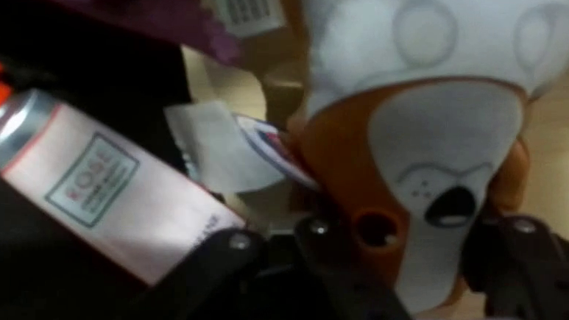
How far is the spot at (219, 23) from me, looking through this camera? Measure in cm. 11.2cm.
Compare the spot at (234, 82) with the spot at (18, 101): which one is closer to the camera? The spot at (18, 101).
Give me the depth of the spot at (213, 260). Measure in cm. 11.3cm.
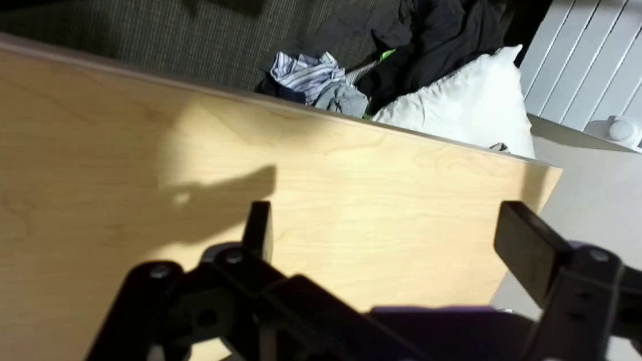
How far is the spot at (229, 53) from me, looking through this camera? Measure in cm. 111.1cm.
Compare the spot at (324, 190) with the spot at (87, 29): which one is closer to the camera? The spot at (324, 190).
Give me the depth of the spot at (195, 61). Measure in cm. 107.6cm.
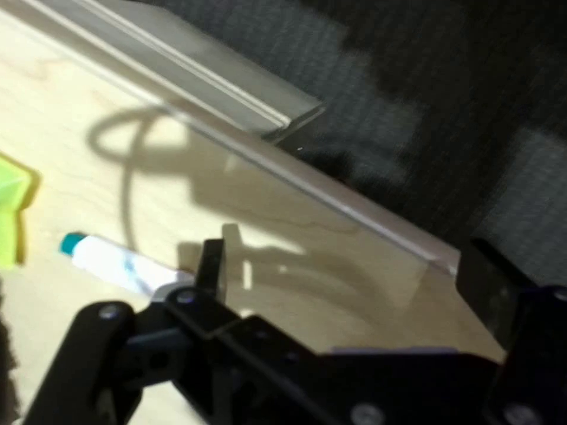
How far is the spot at (15, 38) from me, looking through this camera? Measure in cm. 19.0cm.
Compare the spot at (485, 218) with the spot at (429, 257): which one is closer to the camera? The spot at (429, 257).
Give me the depth of the spot at (102, 350). Measure in cm. 9.1cm.
